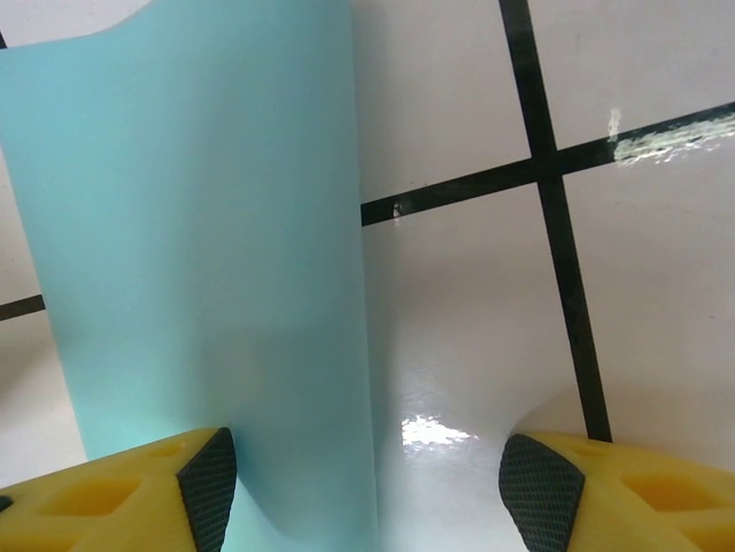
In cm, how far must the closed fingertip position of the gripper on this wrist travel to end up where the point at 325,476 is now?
1.4

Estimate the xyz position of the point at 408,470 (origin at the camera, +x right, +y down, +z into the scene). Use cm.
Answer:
(0.9, 3.9, 9.4)

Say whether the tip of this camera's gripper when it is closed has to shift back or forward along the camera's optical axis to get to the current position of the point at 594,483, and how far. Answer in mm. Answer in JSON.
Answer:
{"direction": "back", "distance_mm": 29}

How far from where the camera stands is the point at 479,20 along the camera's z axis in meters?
0.066

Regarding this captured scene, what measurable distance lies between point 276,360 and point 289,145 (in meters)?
0.042

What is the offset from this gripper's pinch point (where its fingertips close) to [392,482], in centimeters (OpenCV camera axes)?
(0.3, 0.8, 0.3)

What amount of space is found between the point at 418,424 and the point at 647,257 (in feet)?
0.166

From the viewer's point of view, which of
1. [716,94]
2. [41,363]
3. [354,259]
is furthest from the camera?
[41,363]

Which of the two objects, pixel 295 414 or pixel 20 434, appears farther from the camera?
pixel 20 434

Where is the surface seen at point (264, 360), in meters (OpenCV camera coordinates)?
(-0.021, 0.016, 0.093)

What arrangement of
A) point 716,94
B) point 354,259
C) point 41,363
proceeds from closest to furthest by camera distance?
point 716,94, point 354,259, point 41,363

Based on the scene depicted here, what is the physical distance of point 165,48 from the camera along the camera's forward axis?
3.15 inches

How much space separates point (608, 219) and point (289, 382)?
65mm

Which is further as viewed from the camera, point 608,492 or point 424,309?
point 424,309

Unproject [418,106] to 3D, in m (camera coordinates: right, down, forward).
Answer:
(0.008, -0.028, 0.072)

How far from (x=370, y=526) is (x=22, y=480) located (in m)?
0.108

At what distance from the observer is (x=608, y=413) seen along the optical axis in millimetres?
79

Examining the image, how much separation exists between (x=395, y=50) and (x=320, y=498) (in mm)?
90

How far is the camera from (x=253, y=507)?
10.3 centimetres

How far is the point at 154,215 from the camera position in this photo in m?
0.091

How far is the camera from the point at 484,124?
0.070 metres

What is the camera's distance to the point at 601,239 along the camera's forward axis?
71 millimetres

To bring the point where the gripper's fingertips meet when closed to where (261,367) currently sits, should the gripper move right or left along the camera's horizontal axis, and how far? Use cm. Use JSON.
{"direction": "left", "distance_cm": 2.4}

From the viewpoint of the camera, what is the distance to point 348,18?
0.071 metres

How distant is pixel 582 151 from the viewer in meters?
0.068
